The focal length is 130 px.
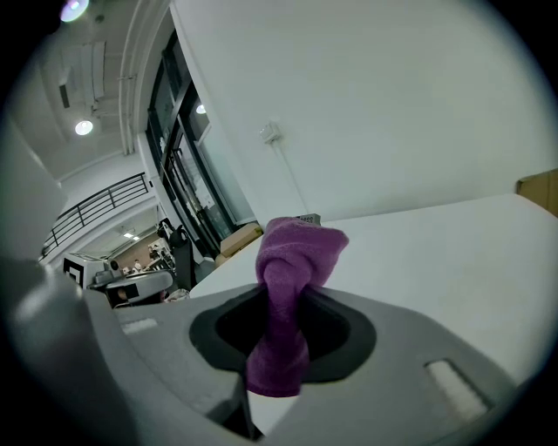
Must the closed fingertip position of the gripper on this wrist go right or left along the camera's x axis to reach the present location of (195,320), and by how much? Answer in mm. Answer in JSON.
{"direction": "left", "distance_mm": 33}

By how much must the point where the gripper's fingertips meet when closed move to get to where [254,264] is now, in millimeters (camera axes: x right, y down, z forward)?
(-102, 120, 403)

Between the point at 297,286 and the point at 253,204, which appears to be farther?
the point at 253,204

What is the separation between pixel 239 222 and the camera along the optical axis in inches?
66.69

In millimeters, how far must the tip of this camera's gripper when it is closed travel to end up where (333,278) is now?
220

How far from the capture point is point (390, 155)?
36.7cm

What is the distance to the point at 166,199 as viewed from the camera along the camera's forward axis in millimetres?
2916

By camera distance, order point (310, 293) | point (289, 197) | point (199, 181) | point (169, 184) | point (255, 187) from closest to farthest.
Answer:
point (310, 293), point (289, 197), point (255, 187), point (199, 181), point (169, 184)

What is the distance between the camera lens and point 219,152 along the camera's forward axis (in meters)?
1.325

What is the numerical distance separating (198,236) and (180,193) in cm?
102.2

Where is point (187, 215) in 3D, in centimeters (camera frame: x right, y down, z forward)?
(-205.0, -12.7, 254.5)

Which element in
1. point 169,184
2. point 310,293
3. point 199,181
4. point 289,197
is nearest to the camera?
point 310,293

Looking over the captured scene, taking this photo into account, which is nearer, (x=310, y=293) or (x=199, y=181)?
(x=310, y=293)

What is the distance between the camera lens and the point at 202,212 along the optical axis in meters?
2.110

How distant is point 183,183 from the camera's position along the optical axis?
6.625 ft

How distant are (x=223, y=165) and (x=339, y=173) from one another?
1.334m

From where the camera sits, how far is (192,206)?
2.155 meters

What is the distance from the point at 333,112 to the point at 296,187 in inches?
14.70

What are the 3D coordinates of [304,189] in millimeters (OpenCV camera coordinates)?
(116, -158, 635)

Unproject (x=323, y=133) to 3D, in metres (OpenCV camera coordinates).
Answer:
(0.174, -0.358, 0.465)

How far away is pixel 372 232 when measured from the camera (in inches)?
13.64

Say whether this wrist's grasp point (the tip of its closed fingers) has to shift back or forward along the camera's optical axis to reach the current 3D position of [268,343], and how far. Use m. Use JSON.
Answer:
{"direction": "back", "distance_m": 0.020}

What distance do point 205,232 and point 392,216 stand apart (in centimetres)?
268.9

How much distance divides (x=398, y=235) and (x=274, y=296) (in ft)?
1.188

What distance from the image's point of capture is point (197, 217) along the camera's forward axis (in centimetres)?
218.6

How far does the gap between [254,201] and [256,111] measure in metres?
0.530

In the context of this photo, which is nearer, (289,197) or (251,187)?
(289,197)
